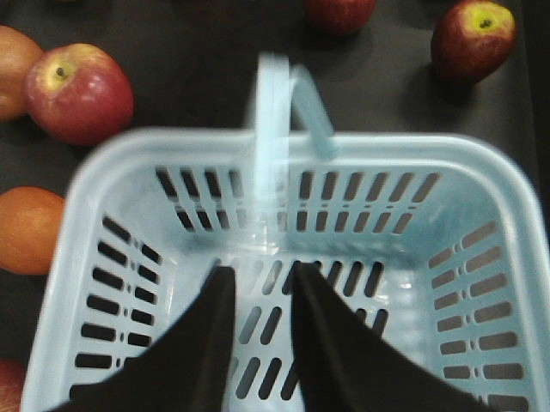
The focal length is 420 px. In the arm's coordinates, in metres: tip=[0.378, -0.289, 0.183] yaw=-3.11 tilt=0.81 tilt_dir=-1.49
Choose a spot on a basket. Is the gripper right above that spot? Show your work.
Basket: pixel (418, 225)
Where the gripper would land: (272, 358)
Gap right in the picture ≈ 0.116 m
Gap up in the picture ≈ 0.093 m
Picture right, in the arm's axes = (cos(yaw), sin(yaw)) = (cos(-3.11), sin(-3.11)) = (-1.000, -0.032)
Picture up, in the arm's axes = (-sin(yaw), cos(yaw)) = (0.032, -1.000)
Move = gap right * picture right + gap up * picture up = 0.116 * (-1.000, -0.032) + 0.093 * (0.032, -1.000) = (-0.113, -0.097) m
Target = tip + move = (0.378, -0.289) + (-0.113, -0.097) = (0.265, -0.386) m
Length of the move = sqrt((-0.113)^2 + (-0.097)^2) = 0.149 m
Lined up (within 0.02 m)? 0.149 >= 0.02, so no
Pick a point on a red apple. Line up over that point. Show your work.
Red apple: pixel (79, 94)
Where the gripper would land: (272, 358)
Gap right in the picture ≈ -0.172 m
Gap up in the picture ≈ 0.217 m
Picture right, in the arm's axes = (cos(yaw), sin(yaw)) = (cos(-3.11), sin(-3.11)) = (-1.000, -0.032)
Picture up, in the arm's axes = (-sin(yaw), cos(yaw)) = (0.032, -1.000)
Move = gap right * picture right + gap up * picture up = -0.172 * (-1.000, -0.032) + 0.217 * (0.032, -1.000) = (0.179, -0.211) m
Target = tip + move = (0.378, -0.289) + (0.179, -0.211) = (0.557, -0.500) m
Length of the move = sqrt(0.179^2 + (-0.211)^2) = 0.277 m
Lined up before moving (within 0.02 m)? 0.277 >= 0.02, so no
